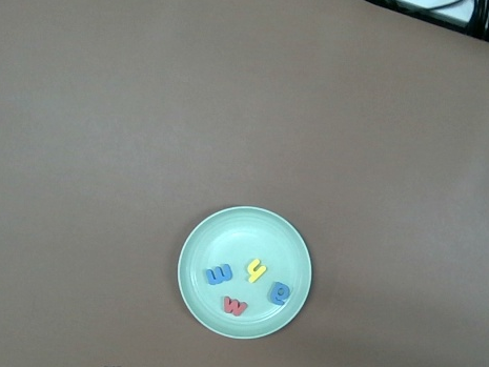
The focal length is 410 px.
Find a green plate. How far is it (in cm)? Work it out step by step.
Position in the image: (239, 236)
Opposite edges: (178, 272), (311, 272)
Span in pixels = 311 - 178 = 133 px
Real span ≈ 20.0 cm
Depth = focal length × real span / span in pixels = 410 × 20.0 / 133 = 61.7 cm
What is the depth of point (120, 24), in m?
0.604
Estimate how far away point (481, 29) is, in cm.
62.9
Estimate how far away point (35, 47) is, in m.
0.600
